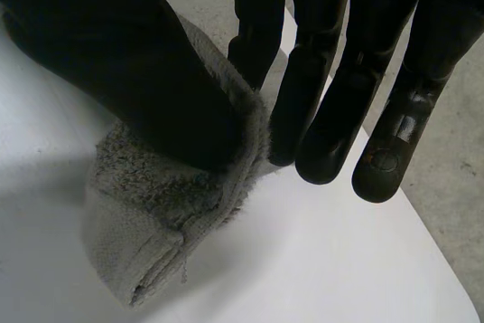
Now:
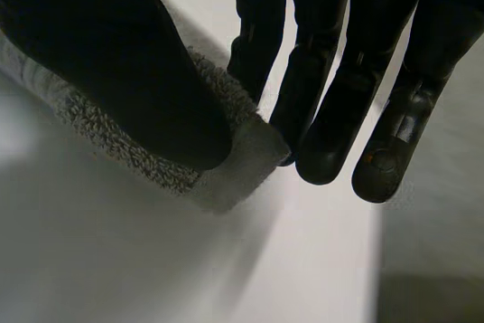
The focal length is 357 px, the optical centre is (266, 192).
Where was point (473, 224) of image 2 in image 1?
out of view
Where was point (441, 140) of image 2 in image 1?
out of view
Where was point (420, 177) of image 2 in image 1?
out of view
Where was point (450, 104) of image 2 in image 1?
out of view
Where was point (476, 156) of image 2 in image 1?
out of view
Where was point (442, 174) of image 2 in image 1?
out of view
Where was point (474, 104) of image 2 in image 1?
out of view
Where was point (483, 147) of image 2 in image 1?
out of view
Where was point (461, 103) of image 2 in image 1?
out of view
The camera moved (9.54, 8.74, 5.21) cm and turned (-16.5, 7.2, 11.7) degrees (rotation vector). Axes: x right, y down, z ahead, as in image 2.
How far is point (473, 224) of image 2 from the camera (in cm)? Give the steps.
Match in image 1: out of view, so can't triangulate
Depth ≈ 68.9 cm
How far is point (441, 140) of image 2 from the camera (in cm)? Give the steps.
Match in image 1: out of view, so can't triangulate
Depth ≈ 62.5 cm
